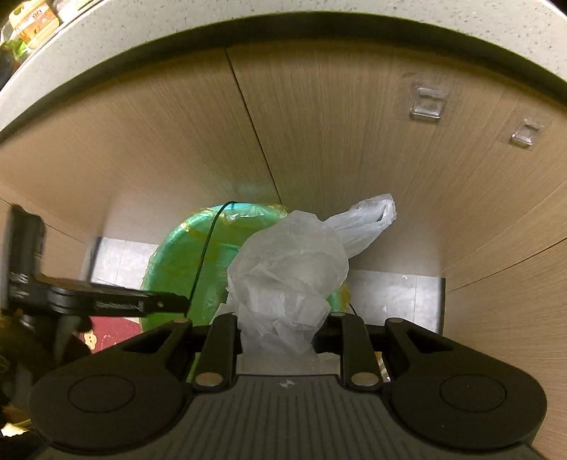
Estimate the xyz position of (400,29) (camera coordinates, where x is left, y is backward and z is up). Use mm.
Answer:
(-69, -112, 127)

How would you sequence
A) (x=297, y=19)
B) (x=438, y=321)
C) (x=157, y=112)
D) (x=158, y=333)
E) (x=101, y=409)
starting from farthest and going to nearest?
(x=438, y=321) > (x=157, y=112) > (x=297, y=19) > (x=158, y=333) > (x=101, y=409)

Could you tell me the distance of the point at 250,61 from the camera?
0.550ft

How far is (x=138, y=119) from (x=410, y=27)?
27.5 cm

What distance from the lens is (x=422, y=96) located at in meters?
0.168

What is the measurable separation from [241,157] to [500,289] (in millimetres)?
526

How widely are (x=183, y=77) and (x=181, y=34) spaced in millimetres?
57

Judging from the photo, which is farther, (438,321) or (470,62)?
(438,321)

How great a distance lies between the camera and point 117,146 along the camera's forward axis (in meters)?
0.293

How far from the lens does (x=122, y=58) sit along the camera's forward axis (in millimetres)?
149

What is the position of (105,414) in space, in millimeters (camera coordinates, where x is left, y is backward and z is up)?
(38, -36, -36)

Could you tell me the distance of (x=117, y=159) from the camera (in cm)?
32.5

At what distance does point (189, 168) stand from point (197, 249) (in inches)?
5.74

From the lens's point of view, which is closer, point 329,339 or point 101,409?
point 101,409

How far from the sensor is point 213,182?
0.369 meters

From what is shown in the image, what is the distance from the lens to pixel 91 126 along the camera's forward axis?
24.9cm

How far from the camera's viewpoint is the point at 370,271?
28.64 inches

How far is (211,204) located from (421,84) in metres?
0.374

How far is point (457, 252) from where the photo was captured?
49.5cm

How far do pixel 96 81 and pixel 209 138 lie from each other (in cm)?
14.6

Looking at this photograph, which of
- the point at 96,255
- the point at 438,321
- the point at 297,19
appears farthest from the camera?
the point at 96,255

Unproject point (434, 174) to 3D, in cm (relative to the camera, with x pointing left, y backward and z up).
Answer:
(-16.9, -26.5, 7.2)

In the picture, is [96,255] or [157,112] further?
[96,255]
